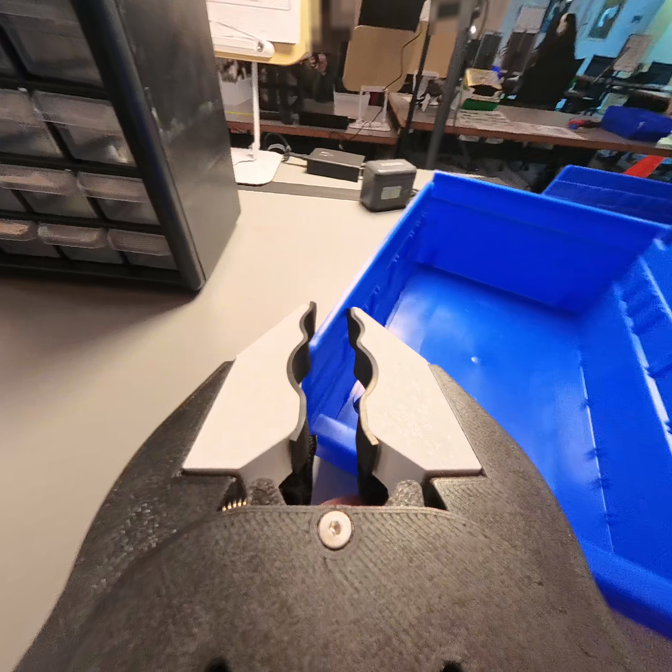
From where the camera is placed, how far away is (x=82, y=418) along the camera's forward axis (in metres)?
0.198

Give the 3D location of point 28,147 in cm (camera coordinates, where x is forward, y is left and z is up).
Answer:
(20.5, 22.4, 13.7)

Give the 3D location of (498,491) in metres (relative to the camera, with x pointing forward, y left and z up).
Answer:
(0.061, -0.035, -0.034)

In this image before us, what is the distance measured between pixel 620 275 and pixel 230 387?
37.3 cm

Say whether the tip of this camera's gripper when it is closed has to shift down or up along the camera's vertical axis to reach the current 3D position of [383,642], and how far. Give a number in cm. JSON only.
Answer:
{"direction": "down", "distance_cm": 5.7}

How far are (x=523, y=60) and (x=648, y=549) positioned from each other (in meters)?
4.278

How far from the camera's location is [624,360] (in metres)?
0.222

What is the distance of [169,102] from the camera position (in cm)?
20.3

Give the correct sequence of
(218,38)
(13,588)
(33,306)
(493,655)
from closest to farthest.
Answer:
(493,655)
(13,588)
(33,306)
(218,38)

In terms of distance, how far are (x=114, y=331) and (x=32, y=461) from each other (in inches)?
4.33

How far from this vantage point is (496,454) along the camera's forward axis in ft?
0.224

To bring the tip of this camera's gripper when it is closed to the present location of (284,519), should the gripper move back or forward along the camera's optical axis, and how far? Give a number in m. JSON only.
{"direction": "back", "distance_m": 0.101}

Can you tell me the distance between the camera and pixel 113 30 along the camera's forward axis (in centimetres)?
15.2

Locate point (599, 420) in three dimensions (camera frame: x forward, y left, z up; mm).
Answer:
(221, -206, -67)

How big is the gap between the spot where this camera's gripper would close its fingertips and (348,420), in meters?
0.097

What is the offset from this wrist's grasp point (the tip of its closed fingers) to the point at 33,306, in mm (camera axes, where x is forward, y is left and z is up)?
(108, 278, 13)

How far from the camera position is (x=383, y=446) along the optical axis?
0.229 ft

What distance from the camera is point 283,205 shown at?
1.439 ft

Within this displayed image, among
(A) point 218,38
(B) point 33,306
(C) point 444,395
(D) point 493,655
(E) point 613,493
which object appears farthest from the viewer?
(A) point 218,38

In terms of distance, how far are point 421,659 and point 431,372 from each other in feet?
0.219

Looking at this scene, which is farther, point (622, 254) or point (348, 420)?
point (622, 254)

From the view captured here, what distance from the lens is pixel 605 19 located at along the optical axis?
13.355 ft

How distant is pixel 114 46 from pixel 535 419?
1.210 feet

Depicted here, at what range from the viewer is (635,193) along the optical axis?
524 mm

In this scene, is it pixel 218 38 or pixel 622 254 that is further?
pixel 218 38

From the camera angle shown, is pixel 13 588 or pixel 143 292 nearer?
pixel 13 588
